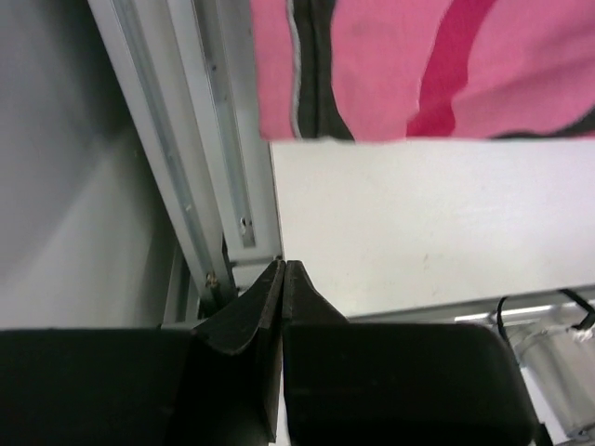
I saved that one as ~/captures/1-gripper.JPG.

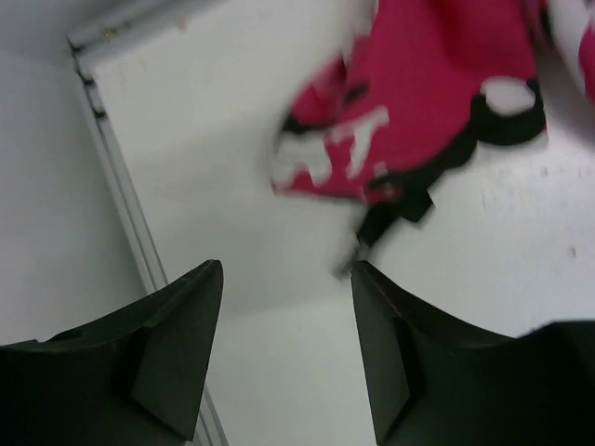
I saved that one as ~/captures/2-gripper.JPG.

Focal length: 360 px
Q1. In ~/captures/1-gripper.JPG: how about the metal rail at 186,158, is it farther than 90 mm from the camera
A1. Yes

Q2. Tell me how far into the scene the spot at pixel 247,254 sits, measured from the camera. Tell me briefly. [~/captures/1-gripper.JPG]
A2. I'd estimate 241 mm.

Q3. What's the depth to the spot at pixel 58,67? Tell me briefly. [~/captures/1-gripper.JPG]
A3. 200 mm from the camera.

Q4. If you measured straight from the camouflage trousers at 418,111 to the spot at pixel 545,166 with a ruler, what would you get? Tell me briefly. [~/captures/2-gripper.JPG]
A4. About 88 mm.

